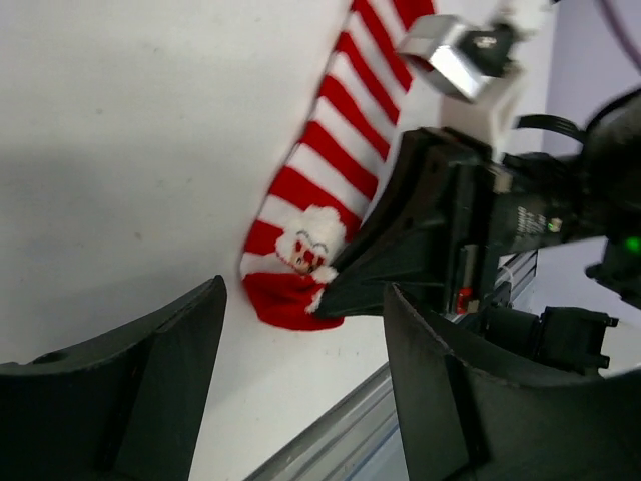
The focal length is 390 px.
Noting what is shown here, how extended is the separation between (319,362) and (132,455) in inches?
8.21

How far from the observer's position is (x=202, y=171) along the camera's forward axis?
0.609ft

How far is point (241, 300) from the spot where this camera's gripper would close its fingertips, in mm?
78

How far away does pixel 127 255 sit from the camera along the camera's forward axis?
165 millimetres

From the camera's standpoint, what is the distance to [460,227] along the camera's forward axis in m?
0.208

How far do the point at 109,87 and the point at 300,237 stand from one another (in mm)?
120

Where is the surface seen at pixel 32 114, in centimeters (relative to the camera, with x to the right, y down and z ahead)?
(-9.8, -4.4, 13.3)

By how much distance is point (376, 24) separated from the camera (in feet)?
0.839

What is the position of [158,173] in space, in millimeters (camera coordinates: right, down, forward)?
(-70, -30, 170)

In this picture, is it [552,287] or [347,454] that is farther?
[552,287]

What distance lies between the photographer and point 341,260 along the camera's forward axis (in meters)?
0.243

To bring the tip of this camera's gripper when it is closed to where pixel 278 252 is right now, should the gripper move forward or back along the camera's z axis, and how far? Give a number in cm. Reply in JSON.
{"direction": "forward", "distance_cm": 7.0}

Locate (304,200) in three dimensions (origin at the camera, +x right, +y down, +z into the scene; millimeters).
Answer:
(-8, -25, 231)

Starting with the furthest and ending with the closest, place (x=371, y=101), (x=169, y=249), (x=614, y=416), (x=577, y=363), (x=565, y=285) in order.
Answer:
(x=565, y=285) → (x=577, y=363) → (x=371, y=101) → (x=169, y=249) → (x=614, y=416)

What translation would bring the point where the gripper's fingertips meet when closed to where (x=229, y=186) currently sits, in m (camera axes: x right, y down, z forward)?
(-0.039, -0.046, 0.049)

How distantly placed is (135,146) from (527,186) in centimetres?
20.2

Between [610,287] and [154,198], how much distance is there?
0.898 feet

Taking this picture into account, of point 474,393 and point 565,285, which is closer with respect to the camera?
point 474,393

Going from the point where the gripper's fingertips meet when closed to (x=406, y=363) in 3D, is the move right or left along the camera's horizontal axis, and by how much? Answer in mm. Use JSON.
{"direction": "right", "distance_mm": 31}

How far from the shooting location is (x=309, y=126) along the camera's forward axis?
0.230m

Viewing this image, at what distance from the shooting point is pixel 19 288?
0.454 ft

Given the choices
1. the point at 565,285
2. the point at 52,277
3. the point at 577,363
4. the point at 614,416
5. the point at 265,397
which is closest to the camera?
the point at 614,416

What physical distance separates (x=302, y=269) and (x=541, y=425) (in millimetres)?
185

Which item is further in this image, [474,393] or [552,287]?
[552,287]

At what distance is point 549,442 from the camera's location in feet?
0.158

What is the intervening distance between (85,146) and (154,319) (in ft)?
0.281

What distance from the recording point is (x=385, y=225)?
0.240 meters
